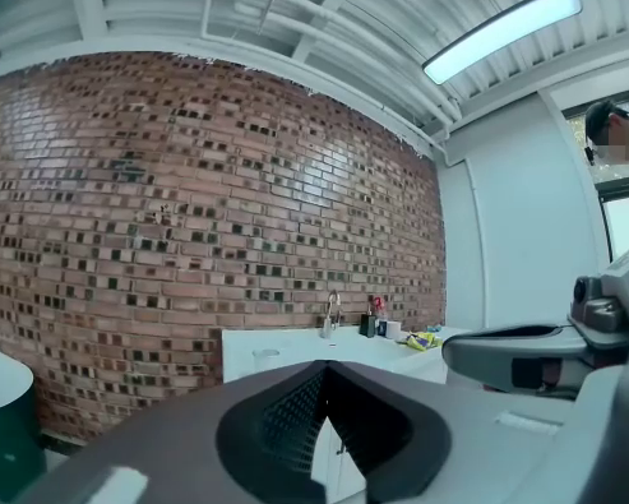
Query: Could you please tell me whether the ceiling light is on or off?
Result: It is on.
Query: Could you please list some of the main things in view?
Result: In view are a black gripper, a white counter with a faucet and some small items on it, a brick wall, a ceiling light, part of another robotic device, and a person in a dark cap at the right edge.
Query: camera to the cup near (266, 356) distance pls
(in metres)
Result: 0.468
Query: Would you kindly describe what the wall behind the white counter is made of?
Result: The wall is made of reddish-brown bricks, with some darker ones among them.
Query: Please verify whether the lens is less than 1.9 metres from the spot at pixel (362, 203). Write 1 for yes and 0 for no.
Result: 1
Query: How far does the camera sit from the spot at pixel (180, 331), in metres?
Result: 0.704
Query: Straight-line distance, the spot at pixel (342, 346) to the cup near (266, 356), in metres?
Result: 0.516
